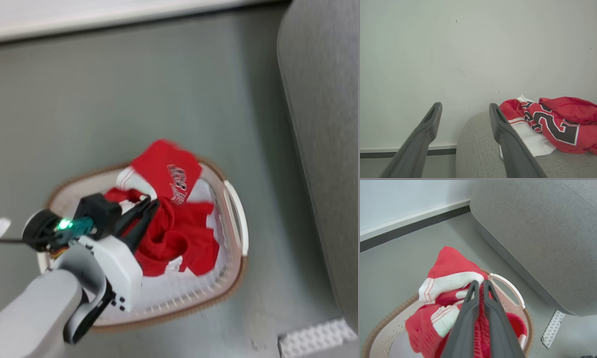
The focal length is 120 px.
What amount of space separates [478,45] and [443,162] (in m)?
0.545

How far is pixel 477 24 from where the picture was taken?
40.4cm

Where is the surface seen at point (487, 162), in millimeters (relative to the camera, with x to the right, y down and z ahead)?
(18, 142, 223)

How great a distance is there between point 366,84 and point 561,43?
0.743 metres

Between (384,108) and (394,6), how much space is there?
0.357 m

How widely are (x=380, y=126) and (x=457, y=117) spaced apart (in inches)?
13.10

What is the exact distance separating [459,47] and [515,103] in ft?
0.850

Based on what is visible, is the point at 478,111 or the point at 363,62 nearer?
the point at 363,62

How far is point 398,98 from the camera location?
0.431 m

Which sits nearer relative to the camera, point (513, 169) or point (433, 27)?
point (513, 169)

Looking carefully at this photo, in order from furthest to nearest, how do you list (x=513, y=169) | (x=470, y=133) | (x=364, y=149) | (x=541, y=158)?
(x=364, y=149), (x=470, y=133), (x=541, y=158), (x=513, y=169)

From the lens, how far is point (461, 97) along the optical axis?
0.487 metres

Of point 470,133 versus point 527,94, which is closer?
point 470,133

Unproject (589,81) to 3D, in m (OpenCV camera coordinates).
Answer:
(0.517, -0.036, 0.591)

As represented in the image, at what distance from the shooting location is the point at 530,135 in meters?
0.249

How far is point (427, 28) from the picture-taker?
375 mm

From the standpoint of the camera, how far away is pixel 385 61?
37.7 centimetres

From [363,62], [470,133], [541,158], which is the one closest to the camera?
[541,158]

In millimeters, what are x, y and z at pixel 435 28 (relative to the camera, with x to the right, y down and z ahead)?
(-136, -192, 380)

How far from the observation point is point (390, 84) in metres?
0.407

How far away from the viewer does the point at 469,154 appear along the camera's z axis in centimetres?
26.3

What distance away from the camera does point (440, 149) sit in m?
0.553

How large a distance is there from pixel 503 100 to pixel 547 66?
0.223 metres
